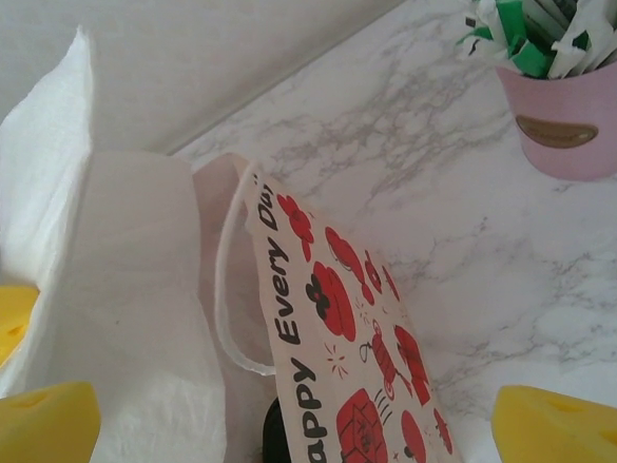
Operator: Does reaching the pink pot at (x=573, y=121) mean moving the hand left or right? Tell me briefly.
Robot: Right.
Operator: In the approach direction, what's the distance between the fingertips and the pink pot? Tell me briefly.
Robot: Around 9.4 inches to go.
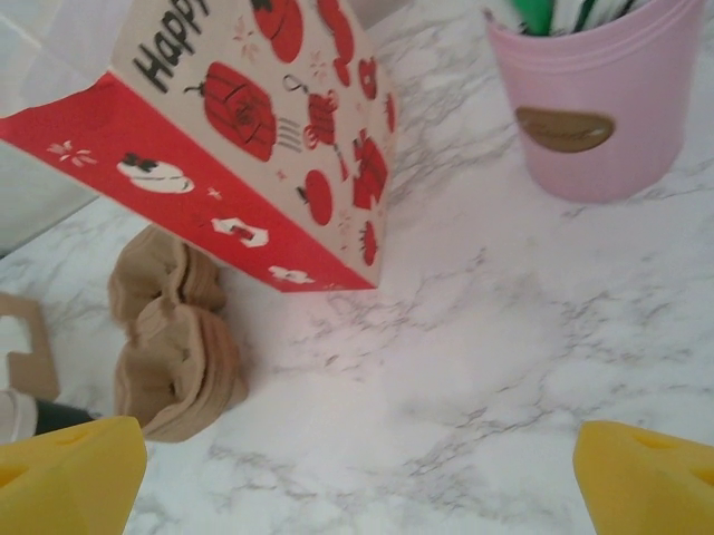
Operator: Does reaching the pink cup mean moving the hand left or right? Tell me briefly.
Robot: Right.
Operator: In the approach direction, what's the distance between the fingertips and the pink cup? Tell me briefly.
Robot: Around 7.0 inches to go.
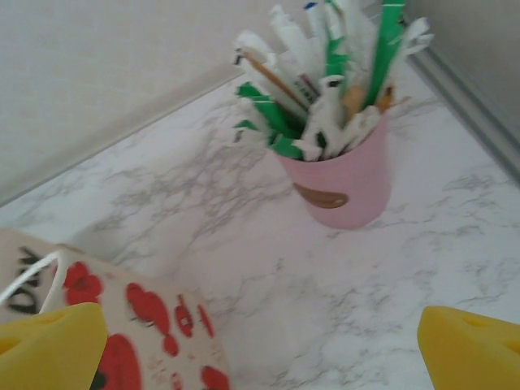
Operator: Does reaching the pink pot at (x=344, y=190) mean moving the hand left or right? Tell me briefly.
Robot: Right.
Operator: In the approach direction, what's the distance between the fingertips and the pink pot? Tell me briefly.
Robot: Around 8.0 inches to go.
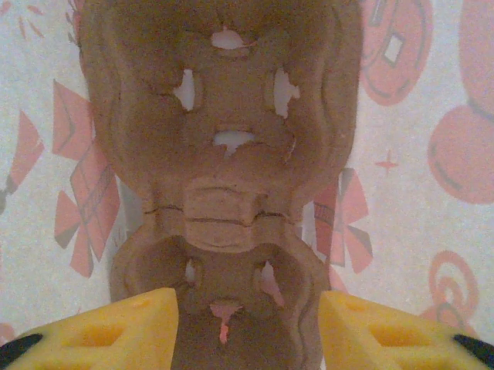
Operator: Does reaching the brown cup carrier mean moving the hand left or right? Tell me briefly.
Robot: Left.
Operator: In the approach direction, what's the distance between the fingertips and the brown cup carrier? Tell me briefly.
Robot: Around 1.9 inches to go.
